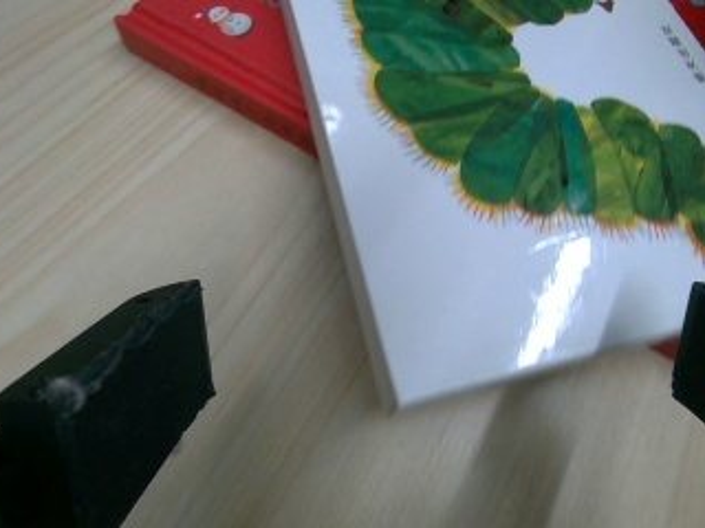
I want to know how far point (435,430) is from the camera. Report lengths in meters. 0.113
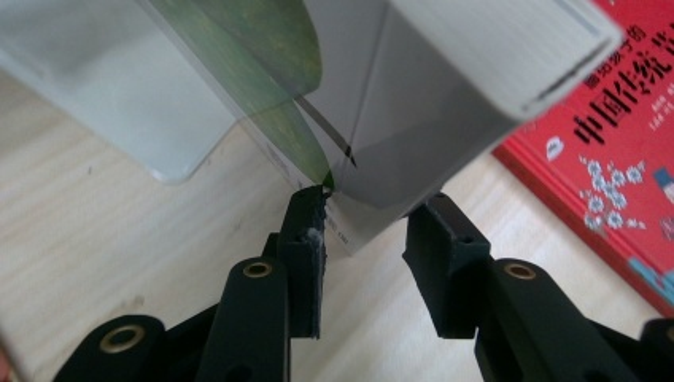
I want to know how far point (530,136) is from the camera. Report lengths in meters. 0.163
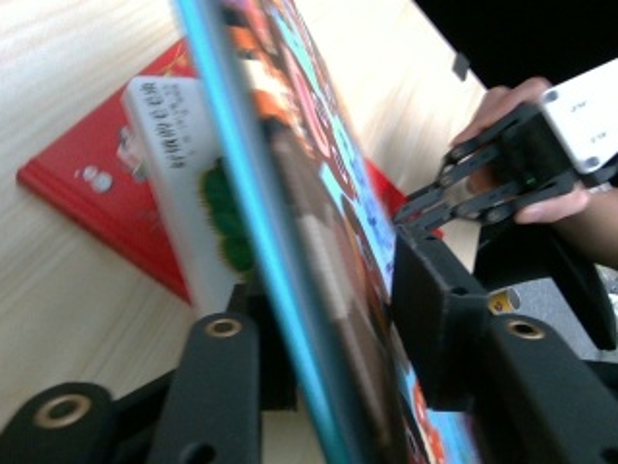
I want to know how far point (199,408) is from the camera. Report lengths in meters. 0.054
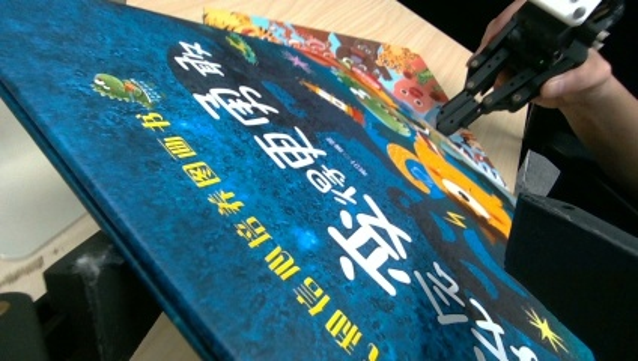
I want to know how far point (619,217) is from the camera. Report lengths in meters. 0.435
